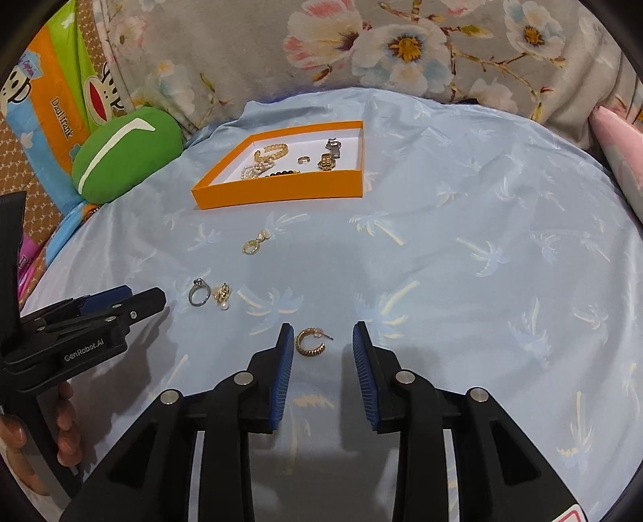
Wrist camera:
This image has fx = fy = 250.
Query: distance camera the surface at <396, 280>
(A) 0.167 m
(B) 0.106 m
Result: (A) 0.167 m
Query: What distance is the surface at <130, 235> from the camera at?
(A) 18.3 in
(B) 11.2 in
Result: (B) 11.2 in
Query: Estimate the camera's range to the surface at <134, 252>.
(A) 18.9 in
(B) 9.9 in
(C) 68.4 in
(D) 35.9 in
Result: (B) 9.9 in
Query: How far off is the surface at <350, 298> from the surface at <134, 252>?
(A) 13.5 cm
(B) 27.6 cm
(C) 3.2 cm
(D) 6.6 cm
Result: (B) 27.6 cm
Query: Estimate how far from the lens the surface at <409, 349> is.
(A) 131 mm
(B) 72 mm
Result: (A) 131 mm
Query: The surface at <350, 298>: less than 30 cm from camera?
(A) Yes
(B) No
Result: (A) Yes
